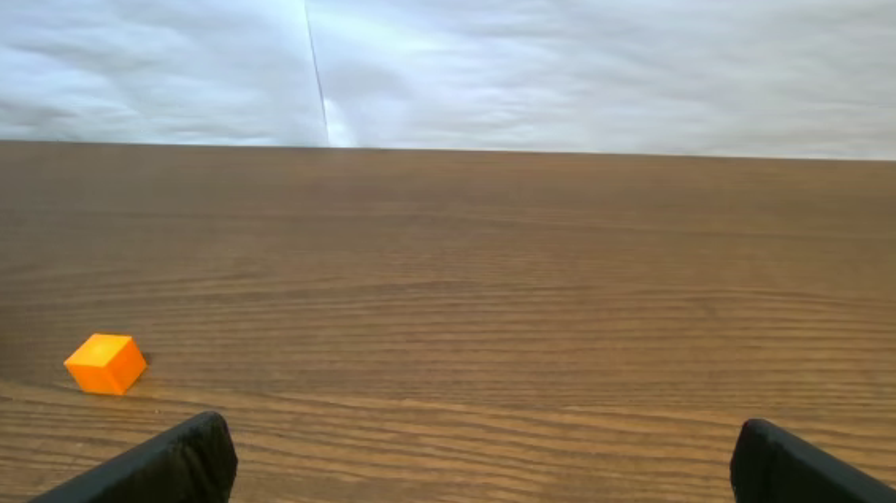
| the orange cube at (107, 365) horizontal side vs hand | left |
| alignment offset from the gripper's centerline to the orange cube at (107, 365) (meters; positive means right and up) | -0.226, -0.113 |
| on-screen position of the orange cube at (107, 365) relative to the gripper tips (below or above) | above |
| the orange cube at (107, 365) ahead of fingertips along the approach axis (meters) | 0.171 |
